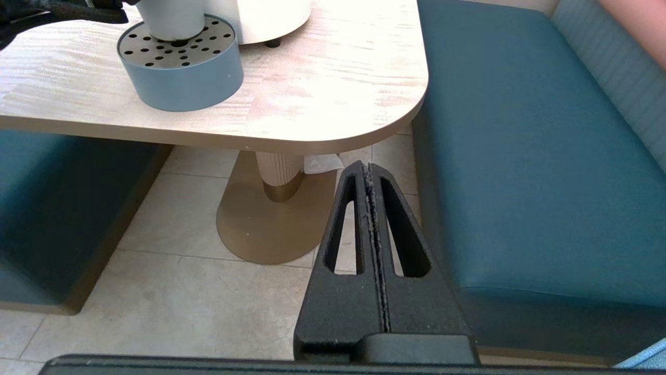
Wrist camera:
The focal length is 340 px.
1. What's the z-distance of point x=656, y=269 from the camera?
The camera is 577 millimetres from point x=656, y=269.
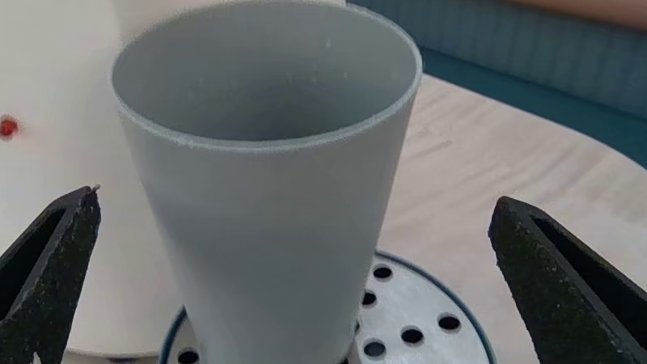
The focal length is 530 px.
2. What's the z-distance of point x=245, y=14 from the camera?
The camera is 161 millimetres from point x=245, y=14.
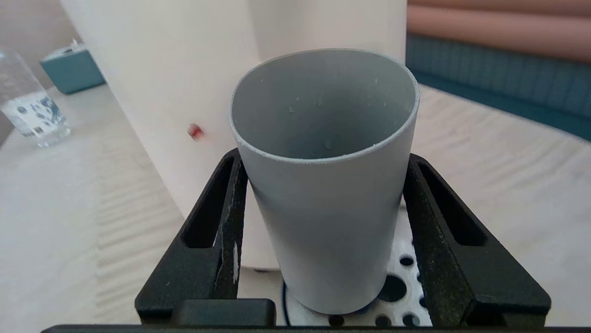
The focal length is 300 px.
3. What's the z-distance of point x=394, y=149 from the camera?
The camera is 89 millimetres from point x=394, y=149.
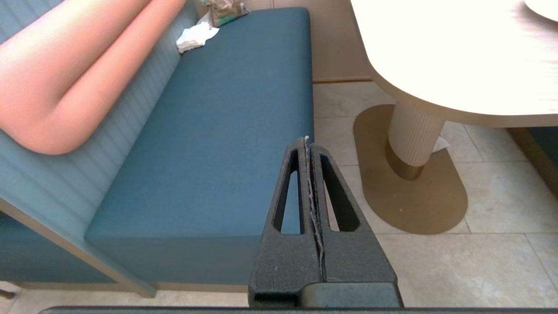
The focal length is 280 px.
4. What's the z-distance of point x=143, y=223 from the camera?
The camera is 580 millimetres from point x=143, y=223.
